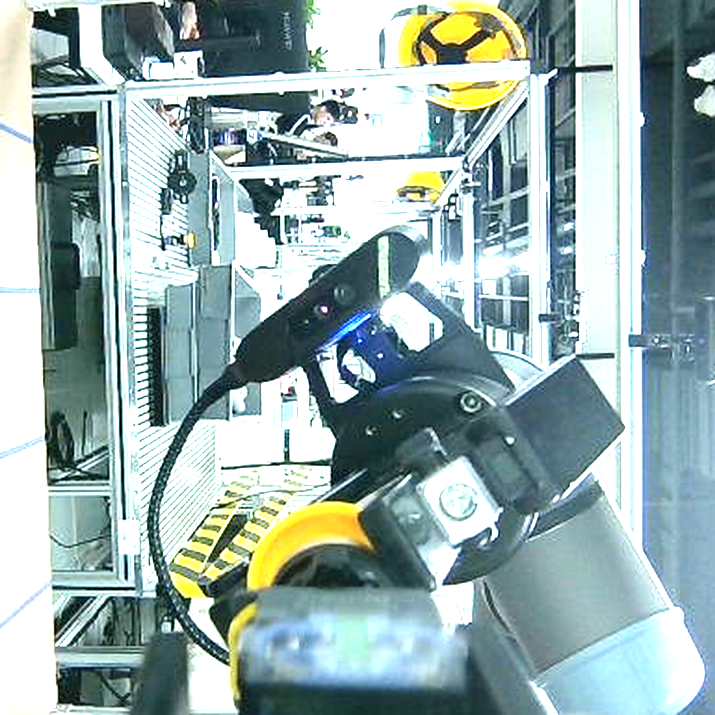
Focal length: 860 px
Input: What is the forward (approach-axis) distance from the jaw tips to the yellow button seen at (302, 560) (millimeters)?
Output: Approximately 69 mm.
